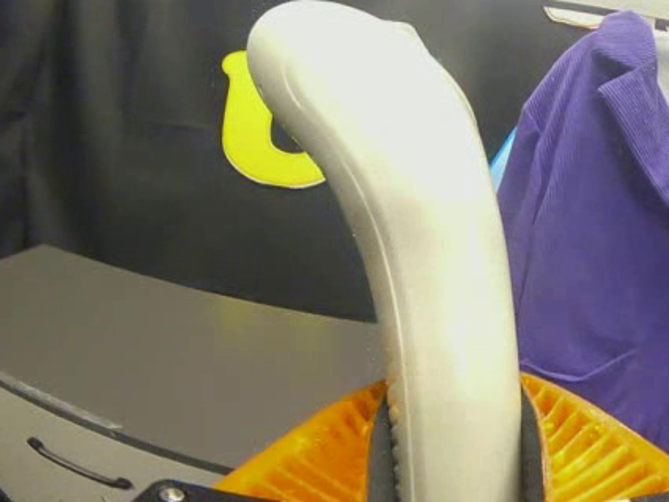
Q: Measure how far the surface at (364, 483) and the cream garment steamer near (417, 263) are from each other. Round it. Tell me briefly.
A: Looks like 6 centimetres.
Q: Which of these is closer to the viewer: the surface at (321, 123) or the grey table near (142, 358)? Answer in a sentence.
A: That would be the surface at (321, 123).
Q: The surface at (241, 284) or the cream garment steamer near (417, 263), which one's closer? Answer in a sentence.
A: The cream garment steamer near (417, 263) is in front.
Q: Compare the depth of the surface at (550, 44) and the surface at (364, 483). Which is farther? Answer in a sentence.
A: It would be the surface at (550, 44).
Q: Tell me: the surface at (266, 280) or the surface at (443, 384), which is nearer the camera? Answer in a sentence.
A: The surface at (443, 384) is closer.
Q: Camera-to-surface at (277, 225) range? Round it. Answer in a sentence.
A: The camera is 103 centimetres from the surface at (277, 225).
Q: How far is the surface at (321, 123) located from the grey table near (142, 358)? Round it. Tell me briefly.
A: ~60 centimetres
